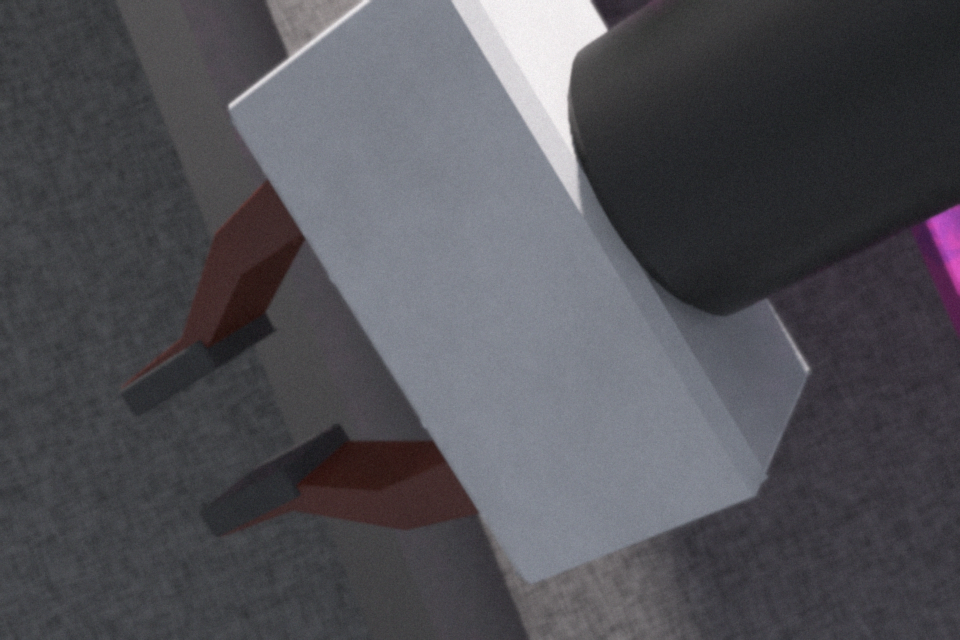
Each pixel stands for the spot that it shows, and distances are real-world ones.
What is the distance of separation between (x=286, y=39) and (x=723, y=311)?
1137mm

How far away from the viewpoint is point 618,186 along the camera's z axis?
0.673 ft

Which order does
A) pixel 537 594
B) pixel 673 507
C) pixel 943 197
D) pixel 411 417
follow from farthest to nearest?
1. pixel 537 594
2. pixel 411 417
3. pixel 673 507
4. pixel 943 197

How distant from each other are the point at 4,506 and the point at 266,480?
42.54 inches

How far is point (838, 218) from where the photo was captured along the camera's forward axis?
7.82 inches

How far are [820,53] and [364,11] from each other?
0.078 meters

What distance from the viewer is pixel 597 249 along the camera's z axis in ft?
0.694

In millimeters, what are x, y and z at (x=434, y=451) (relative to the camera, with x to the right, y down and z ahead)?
(-10, 29, 272)

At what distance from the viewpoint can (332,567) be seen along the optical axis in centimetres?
125.0

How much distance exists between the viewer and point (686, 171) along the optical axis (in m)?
0.199

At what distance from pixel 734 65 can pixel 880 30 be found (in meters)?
0.023

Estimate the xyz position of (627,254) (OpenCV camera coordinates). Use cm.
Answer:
(2.5, -1.1, 21.2)

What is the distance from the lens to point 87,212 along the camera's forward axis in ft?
4.192

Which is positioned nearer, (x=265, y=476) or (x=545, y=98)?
(x=545, y=98)

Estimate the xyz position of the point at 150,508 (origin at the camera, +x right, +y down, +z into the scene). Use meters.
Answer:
(-0.335, 0.192, 1.255)

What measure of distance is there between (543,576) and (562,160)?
0.082m

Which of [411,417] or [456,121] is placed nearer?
[456,121]

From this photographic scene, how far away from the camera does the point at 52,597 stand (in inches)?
49.14

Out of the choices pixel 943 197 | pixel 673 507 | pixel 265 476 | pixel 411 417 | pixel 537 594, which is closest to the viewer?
pixel 943 197

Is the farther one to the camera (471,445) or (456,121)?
(471,445)

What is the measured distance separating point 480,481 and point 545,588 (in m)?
1.041

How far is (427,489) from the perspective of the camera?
26.0 centimetres

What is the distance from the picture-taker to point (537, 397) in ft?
0.743
